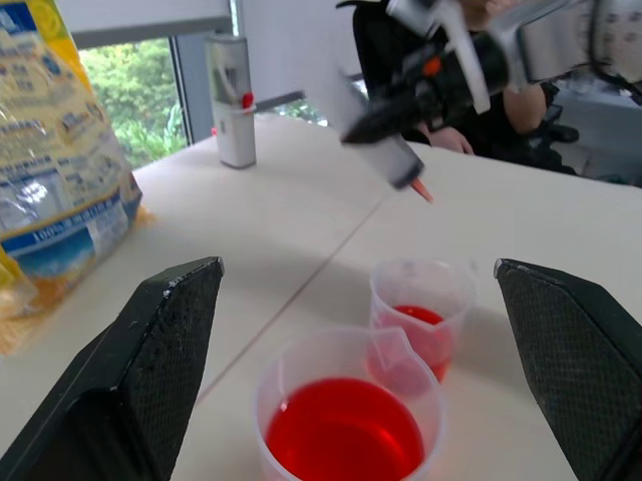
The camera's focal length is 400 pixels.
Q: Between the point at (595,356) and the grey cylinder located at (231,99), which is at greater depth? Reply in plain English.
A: In this photo, of the point at (595,356) and the grey cylinder located at (231,99), the more distant one is the grey cylinder located at (231,99).
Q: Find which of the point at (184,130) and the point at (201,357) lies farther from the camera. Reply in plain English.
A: Between the point at (201,357) and the point at (184,130), the one that lies farther from the camera is the point at (184,130).
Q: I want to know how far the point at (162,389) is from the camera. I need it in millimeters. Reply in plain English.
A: The point at (162,389) is at a depth of 67mm.
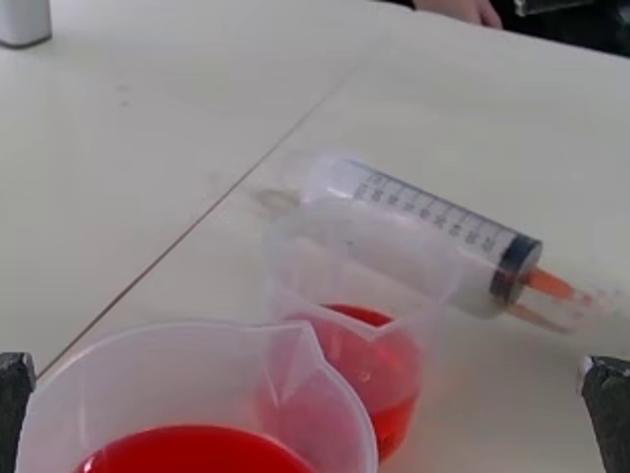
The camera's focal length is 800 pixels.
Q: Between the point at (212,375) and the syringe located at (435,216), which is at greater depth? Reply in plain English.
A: In this photo, of the point at (212,375) and the syringe located at (435,216), the more distant one is the syringe located at (435,216).
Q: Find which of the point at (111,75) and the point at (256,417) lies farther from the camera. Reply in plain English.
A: Between the point at (256,417) and the point at (111,75), the one that lies farther from the camera is the point at (111,75).
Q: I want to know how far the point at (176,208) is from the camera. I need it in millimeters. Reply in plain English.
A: The point at (176,208) is at a depth of 447mm.
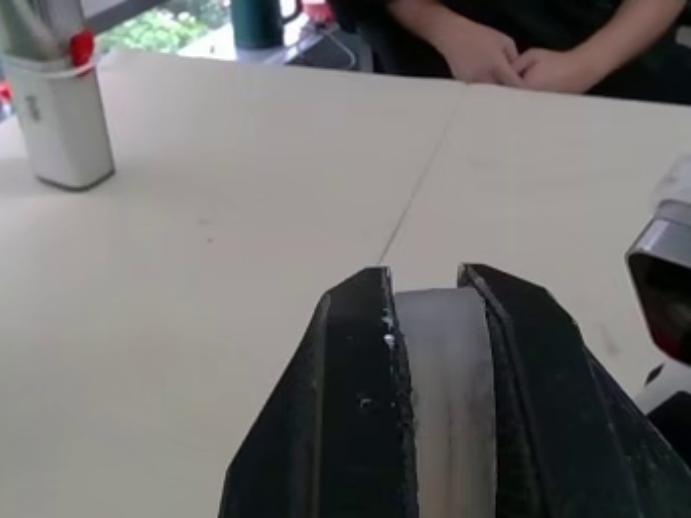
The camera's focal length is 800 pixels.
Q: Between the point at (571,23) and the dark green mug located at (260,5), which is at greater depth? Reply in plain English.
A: In this photo, of the point at (571,23) and the dark green mug located at (260,5), the more distant one is the dark green mug located at (260,5).
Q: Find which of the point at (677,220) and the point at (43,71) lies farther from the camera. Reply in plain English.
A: Between the point at (43,71) and the point at (677,220), the one that lies farther from the camera is the point at (43,71).
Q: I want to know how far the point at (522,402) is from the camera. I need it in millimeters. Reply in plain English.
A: The point at (522,402) is at a depth of 70mm.
